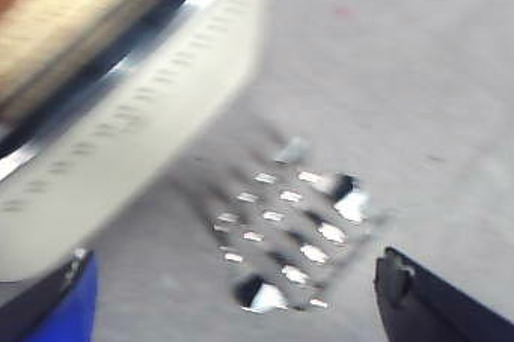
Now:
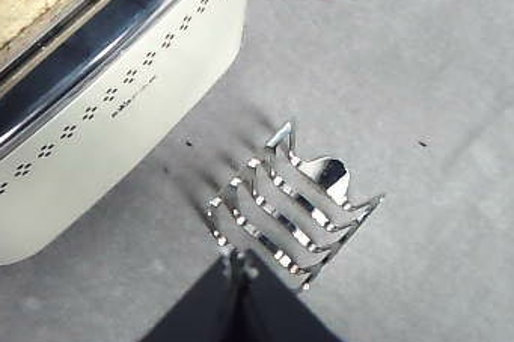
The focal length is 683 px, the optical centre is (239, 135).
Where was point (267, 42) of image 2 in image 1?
[279, 58]
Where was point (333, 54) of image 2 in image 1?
[345, 70]
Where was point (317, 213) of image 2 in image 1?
[325, 227]
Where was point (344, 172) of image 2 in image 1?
[354, 187]
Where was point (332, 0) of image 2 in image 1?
[345, 16]
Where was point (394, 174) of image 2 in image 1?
[406, 189]
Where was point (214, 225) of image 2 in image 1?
[224, 240]
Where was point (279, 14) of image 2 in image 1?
[291, 29]
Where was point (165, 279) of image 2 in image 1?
[174, 294]
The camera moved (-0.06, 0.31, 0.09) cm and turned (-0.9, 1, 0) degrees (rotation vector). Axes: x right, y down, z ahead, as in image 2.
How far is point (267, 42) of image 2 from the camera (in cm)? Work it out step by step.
Match in image 1: (279, 58)
Lens distortion: small
Without the rotation = (279, 58) rotated by (0.9, -1, 0) degrees = (267, 47)
Parallax in y = 47 - 42 = 5 px, too small to triangulate
Estimated depth ≈ 51.0 cm
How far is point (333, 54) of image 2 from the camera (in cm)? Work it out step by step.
Match in image 1: (345, 70)
Lens distortion: small
Without the rotation = (345, 70) rotated by (0.9, -1, 0) degrees = (333, 59)
Parallax in y = 59 - 54 = 5 px, too small to triangulate
Estimated depth ≈ 50.9 cm
